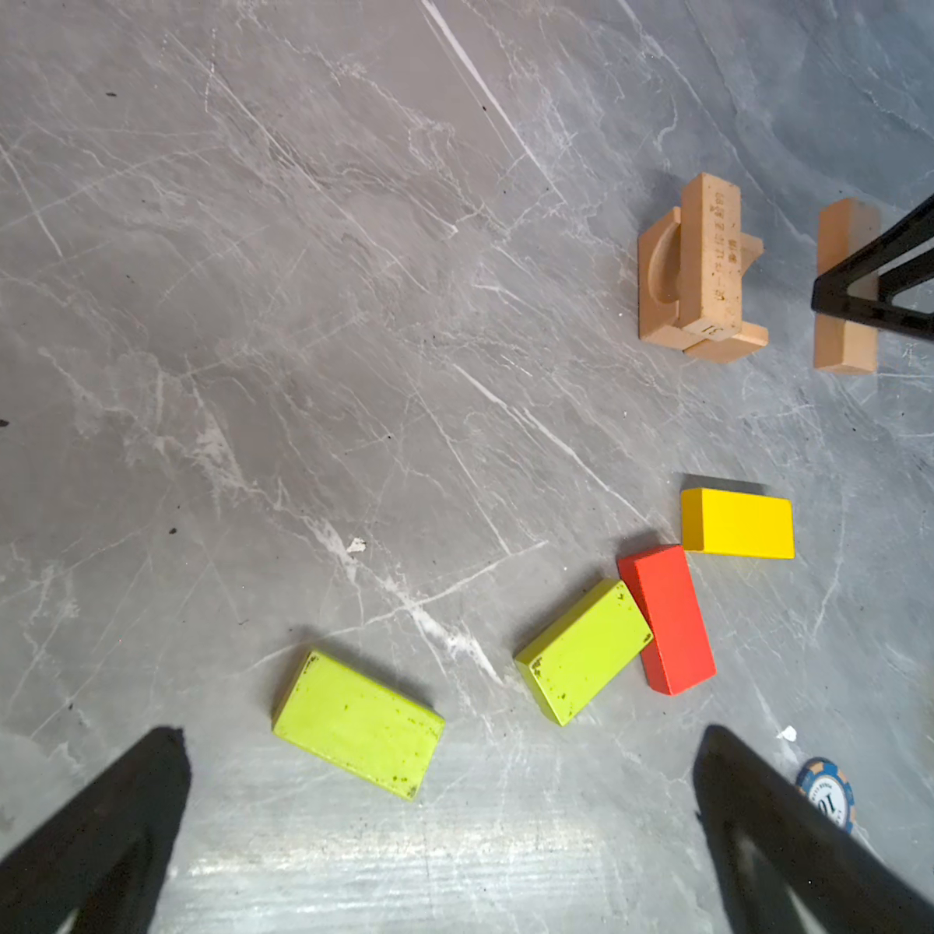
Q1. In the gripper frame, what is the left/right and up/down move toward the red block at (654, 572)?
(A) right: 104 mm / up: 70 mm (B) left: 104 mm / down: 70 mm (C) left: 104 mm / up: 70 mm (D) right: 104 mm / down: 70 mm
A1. D

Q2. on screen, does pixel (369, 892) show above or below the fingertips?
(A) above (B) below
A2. B

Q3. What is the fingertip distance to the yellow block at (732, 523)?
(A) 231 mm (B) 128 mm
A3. A

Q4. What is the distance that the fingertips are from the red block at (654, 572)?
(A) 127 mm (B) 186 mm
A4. B

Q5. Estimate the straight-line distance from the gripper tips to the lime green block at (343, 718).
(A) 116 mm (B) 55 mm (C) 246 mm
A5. A

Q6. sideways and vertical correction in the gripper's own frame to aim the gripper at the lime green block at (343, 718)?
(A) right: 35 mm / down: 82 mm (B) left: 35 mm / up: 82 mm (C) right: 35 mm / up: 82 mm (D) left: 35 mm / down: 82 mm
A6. D

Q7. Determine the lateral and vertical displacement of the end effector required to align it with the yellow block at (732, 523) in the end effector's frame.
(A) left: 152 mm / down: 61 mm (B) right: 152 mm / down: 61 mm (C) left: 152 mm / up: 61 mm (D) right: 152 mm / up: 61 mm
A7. B

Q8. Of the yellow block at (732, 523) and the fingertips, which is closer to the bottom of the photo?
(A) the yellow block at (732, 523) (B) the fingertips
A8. B

